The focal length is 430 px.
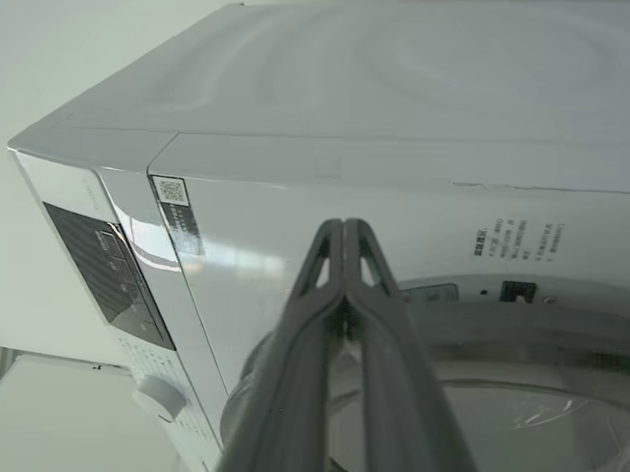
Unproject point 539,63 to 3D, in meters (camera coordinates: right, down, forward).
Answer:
(0.207, -0.160, 0.375)

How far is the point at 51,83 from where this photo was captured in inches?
37.60

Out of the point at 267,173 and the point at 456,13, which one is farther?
the point at 456,13

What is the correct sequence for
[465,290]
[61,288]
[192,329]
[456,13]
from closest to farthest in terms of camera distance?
[465,290], [192,329], [456,13], [61,288]

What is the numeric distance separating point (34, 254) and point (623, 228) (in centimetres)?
155.5

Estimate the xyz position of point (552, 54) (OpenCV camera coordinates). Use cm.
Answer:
(23.0, -17.6, 39.2)

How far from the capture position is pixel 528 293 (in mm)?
271

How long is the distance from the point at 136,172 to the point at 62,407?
1705mm

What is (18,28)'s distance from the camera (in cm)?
88.4

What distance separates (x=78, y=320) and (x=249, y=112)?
1.52 m

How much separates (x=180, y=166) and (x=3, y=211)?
1.29 m

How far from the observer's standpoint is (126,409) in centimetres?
160.1

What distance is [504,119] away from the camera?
0.29 meters

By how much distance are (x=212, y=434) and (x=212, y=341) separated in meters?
0.19

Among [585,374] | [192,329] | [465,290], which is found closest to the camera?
[585,374]

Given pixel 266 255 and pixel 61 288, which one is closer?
pixel 266 255

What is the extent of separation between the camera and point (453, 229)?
0.26 meters

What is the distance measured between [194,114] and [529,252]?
263 mm

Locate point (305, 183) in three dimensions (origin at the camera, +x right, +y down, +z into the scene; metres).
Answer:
(-0.006, -0.032, 0.256)

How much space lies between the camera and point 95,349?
1.69 meters

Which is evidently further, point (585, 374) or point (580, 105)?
point (580, 105)

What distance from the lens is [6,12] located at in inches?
34.12

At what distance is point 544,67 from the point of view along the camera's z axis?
0.37 metres
